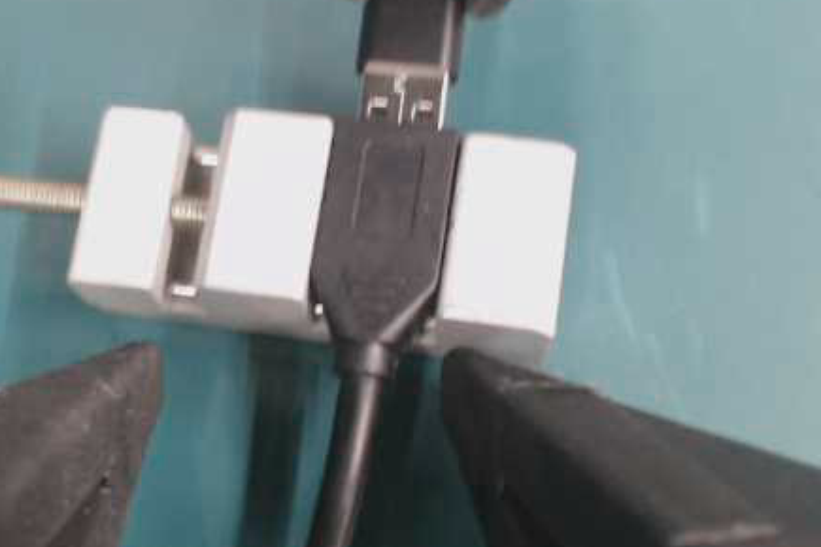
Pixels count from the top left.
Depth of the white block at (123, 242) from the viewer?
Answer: 6.2 in
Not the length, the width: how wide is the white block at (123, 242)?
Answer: 0.5 in
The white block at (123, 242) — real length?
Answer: 1.1 in
